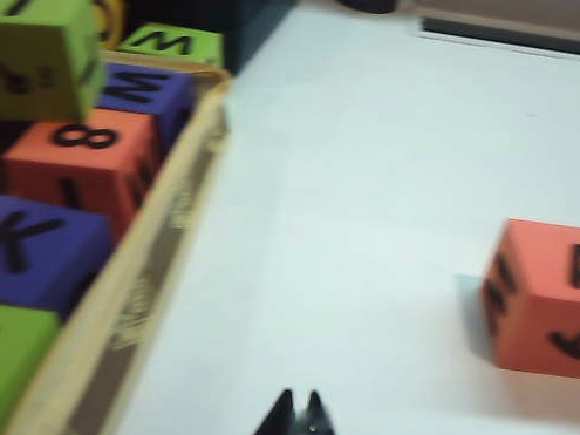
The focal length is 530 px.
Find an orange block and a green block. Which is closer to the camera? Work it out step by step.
Orange block: at (560, 293), depth ≈ 22.7 cm
Green block: at (34, 68), depth ≈ 25.1 cm
Depths: 22.7 < 25.1
Answer: orange block
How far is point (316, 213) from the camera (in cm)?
32.9
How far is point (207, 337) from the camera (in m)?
0.248
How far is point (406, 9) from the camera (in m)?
0.663
